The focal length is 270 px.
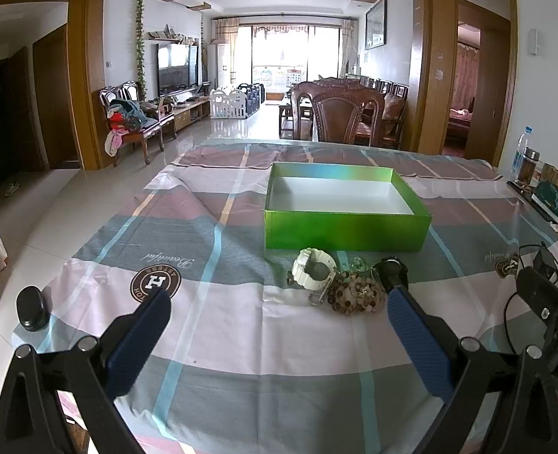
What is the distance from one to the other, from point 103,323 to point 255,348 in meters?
0.21

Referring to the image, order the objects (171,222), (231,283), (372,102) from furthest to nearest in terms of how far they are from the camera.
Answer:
(372,102) → (171,222) → (231,283)

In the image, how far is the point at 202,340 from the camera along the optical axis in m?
0.29

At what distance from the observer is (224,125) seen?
4351mm

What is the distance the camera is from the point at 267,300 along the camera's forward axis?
343mm

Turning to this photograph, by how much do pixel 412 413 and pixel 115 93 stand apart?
3.80 meters

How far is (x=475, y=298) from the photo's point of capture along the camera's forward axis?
0.33m

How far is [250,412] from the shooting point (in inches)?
8.57

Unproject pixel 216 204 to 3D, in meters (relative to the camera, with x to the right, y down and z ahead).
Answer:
(-0.132, -0.047, 0.551)

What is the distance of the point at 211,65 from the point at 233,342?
6.33 m

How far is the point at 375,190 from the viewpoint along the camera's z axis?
572 millimetres

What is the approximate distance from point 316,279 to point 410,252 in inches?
7.29

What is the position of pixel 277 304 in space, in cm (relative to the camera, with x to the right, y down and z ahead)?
(-0.1, 10.1, 33.8)

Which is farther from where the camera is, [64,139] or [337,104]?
[64,139]

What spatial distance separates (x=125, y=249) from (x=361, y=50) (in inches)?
230.30

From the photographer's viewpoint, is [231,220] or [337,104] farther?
[337,104]

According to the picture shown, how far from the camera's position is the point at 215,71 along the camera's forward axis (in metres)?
5.21

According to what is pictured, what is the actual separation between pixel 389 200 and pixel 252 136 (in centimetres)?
350.1

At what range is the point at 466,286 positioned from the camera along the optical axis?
34.9 centimetres

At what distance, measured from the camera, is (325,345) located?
0.940 ft

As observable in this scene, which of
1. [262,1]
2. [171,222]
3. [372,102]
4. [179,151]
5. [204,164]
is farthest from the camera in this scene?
[262,1]

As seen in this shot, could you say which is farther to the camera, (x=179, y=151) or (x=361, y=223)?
(x=179, y=151)

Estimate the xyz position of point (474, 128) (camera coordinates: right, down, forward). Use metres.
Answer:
(2.571, -1.248, 2.594)
